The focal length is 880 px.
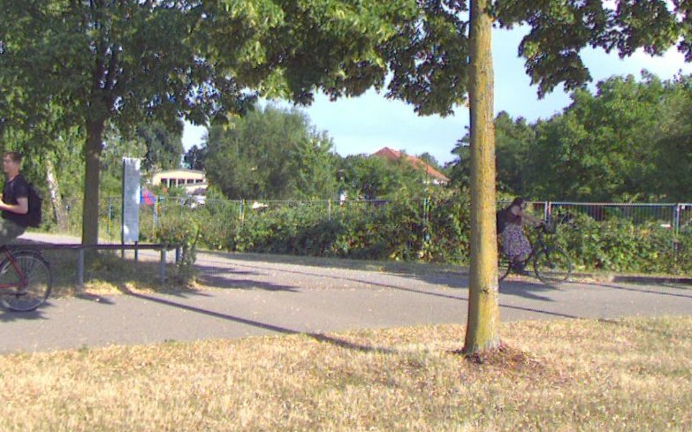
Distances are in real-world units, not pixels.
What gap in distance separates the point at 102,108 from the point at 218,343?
766 centimetres

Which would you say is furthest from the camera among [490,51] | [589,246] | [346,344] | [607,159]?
[607,159]

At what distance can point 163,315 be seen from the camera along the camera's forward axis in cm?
1034

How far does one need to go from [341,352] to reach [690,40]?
4710 millimetres

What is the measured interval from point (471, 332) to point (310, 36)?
10.1 feet

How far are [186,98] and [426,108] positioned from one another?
17.3ft

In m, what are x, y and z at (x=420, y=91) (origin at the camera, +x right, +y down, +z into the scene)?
(0.75, -1.27, 9.52)

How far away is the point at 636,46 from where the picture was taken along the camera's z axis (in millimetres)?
9443

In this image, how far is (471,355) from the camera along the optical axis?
7998 mm

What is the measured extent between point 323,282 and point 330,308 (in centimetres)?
309

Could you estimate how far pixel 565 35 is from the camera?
9755mm

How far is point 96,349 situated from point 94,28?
600 centimetres

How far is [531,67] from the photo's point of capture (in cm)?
982

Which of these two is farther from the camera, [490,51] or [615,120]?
[615,120]

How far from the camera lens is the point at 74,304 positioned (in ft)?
35.1

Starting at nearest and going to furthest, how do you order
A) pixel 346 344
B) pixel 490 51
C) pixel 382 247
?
pixel 490 51 → pixel 346 344 → pixel 382 247

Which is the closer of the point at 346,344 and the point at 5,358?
the point at 5,358

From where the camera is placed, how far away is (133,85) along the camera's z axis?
12766mm

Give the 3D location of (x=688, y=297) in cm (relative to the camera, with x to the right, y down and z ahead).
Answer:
(566, 132, 1581)

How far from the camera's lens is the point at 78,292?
11877 mm

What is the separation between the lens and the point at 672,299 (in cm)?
1525

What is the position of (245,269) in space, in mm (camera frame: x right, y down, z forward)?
(-1934, 971, 16490)

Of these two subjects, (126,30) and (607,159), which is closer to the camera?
(126,30)
